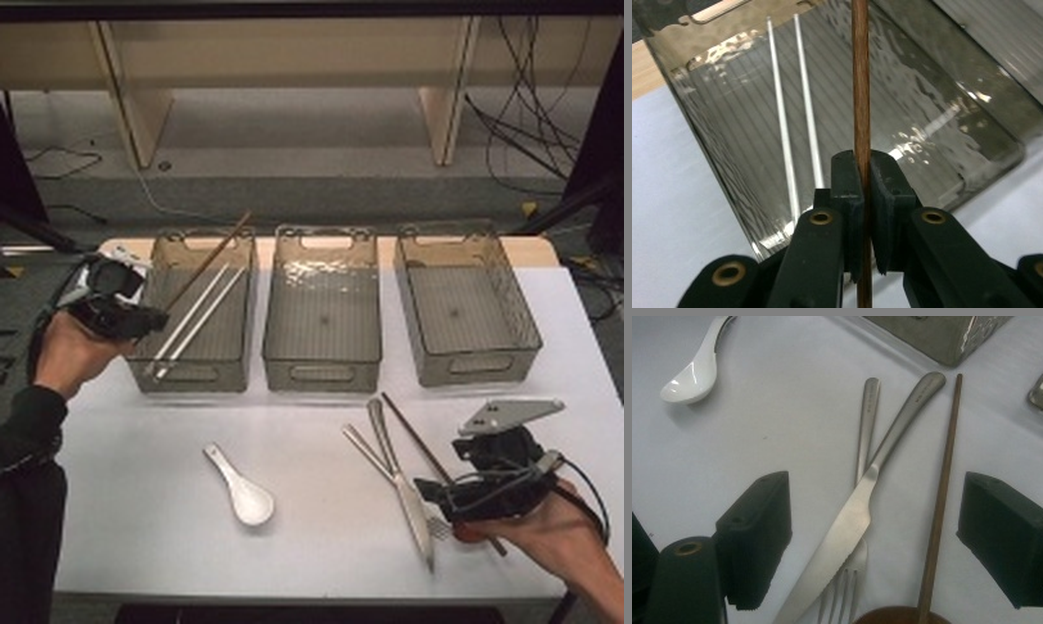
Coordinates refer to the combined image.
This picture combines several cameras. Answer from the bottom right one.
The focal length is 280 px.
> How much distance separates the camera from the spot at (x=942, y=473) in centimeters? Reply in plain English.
Roughly 19.6 cm from the viewpoint.
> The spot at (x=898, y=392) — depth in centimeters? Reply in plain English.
Estimated at 23.2 cm.
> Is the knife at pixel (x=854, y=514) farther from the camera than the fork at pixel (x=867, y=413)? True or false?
false
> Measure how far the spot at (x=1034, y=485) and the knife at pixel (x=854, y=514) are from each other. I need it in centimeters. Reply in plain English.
It comes to 12.6 cm.
